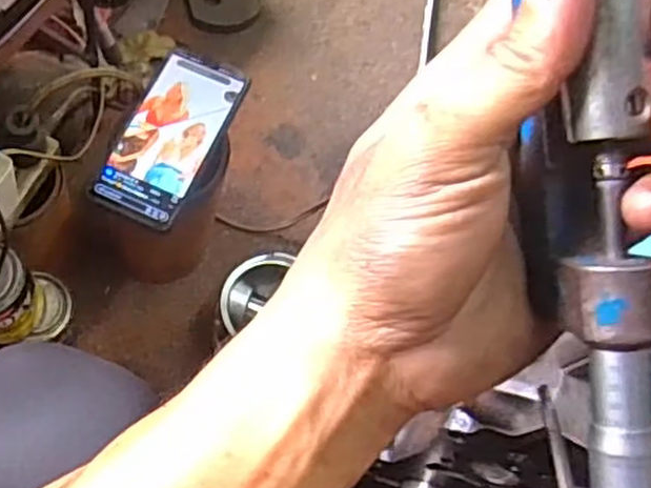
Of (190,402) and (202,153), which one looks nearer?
(190,402)

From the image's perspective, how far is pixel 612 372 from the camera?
0.22 metres

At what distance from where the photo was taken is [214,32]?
2.974ft

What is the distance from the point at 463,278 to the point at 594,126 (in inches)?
1.99

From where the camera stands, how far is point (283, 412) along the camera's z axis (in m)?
0.22

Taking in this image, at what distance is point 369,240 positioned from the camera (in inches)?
8.10

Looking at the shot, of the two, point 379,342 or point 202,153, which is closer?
point 379,342

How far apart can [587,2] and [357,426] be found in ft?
0.42

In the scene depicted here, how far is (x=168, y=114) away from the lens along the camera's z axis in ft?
2.02

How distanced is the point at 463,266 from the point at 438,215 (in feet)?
0.06

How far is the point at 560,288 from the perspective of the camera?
0.740 feet

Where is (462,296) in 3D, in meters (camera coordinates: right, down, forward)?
(0.035, 0.014, 0.214)

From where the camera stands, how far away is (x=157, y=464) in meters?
0.22

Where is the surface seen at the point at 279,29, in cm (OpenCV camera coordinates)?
(-6.2, -26.8, 94.1)

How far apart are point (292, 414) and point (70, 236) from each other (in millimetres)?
578

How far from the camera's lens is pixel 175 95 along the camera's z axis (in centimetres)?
62.4

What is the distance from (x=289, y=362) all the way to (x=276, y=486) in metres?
0.04

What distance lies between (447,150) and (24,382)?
195mm

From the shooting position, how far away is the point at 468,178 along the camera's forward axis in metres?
0.20

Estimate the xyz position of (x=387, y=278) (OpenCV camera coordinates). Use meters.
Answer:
(0.015, 0.009, 0.204)
